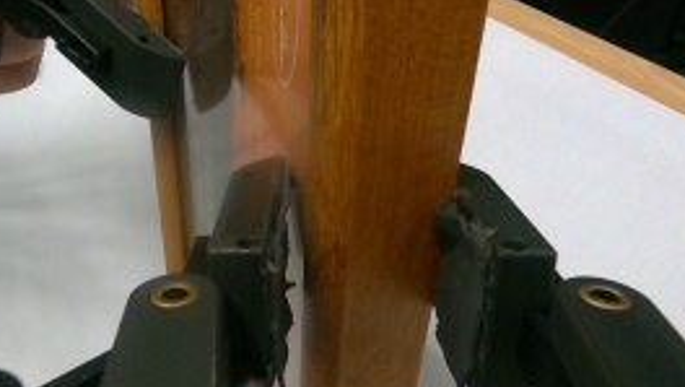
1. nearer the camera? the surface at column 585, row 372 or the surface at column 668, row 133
The surface at column 585, row 372.
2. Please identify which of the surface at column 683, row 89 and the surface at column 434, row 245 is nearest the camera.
The surface at column 434, row 245.
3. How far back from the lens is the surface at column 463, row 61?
74 mm.
